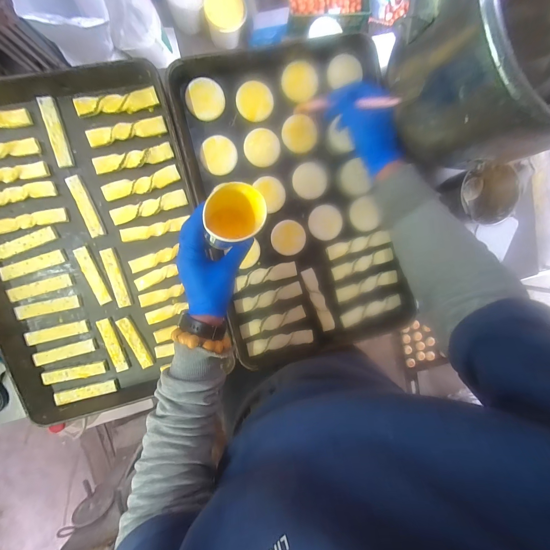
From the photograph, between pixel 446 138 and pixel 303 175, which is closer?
pixel 446 138

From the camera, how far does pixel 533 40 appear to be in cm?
46.3

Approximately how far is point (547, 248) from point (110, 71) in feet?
8.912

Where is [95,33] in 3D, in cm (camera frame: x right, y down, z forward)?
(-98.3, -131.8, 143.7)

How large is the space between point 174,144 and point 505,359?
56.1cm

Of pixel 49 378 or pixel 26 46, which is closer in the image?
pixel 49 378

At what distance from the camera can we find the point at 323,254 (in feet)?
1.853

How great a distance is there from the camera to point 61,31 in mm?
1405

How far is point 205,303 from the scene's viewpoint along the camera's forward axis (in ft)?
1.125

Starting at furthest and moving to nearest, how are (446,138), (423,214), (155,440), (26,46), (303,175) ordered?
(26,46) > (303,175) > (446,138) > (423,214) > (155,440)

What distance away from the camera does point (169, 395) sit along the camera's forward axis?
31.4cm

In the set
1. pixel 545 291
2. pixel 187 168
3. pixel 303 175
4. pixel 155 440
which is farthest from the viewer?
pixel 545 291

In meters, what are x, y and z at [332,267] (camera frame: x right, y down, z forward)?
(0.124, -0.017, 0.571)

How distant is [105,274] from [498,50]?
651 millimetres

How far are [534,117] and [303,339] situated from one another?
0.480m

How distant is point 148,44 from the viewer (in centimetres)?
160.0

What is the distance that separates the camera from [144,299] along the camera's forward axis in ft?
1.697

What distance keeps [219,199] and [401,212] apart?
255 mm

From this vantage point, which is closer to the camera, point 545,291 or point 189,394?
point 189,394

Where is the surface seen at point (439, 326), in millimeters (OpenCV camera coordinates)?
(216, 67, 345)

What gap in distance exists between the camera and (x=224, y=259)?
34.4 centimetres

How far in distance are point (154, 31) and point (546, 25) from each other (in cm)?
193.0

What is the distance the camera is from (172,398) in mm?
313
